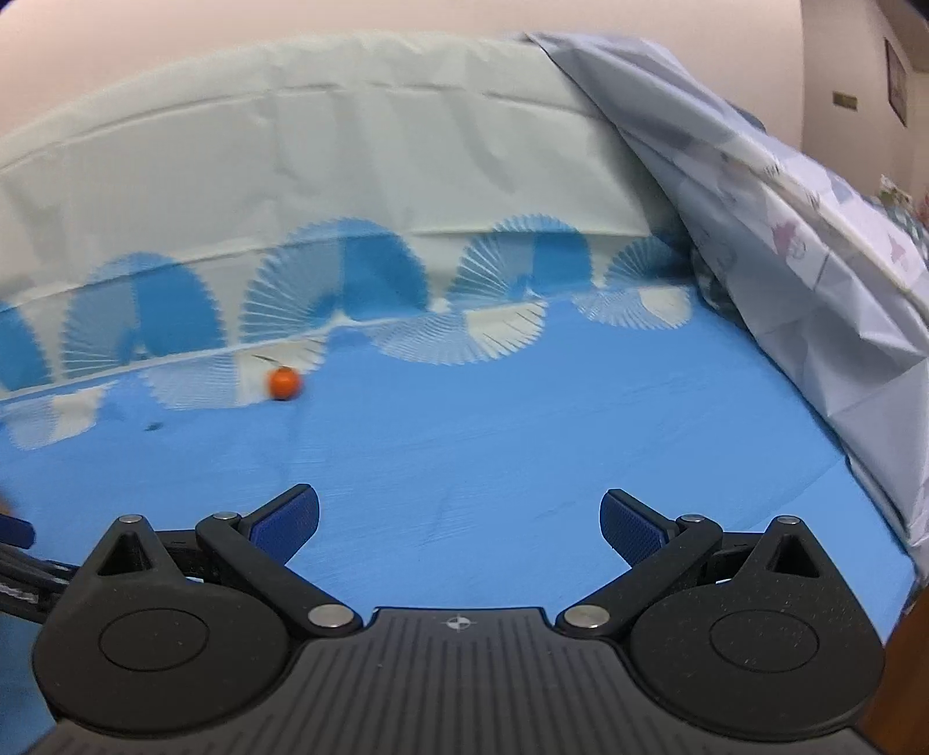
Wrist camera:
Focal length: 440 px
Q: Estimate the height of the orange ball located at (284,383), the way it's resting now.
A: 2.4 centimeters
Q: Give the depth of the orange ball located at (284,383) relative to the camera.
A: 44.1 centimeters
